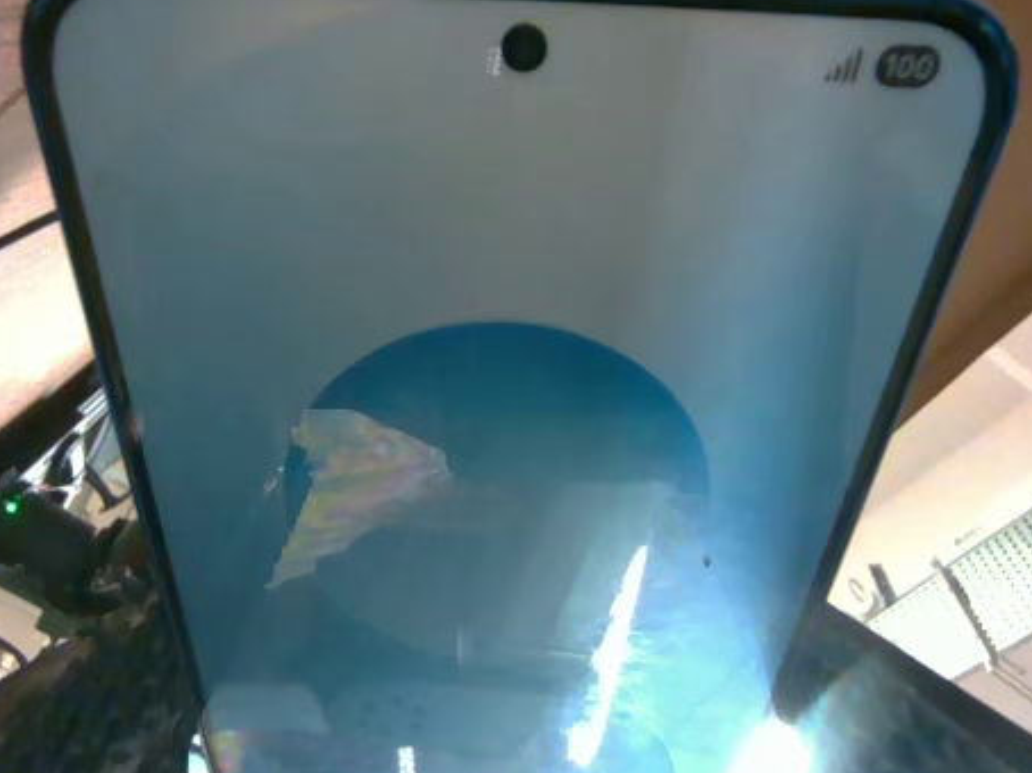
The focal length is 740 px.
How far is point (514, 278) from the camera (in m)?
0.068
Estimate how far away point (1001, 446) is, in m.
2.738
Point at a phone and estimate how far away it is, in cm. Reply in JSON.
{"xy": [517, 223], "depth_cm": 6.6}
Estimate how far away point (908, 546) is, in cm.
292.4
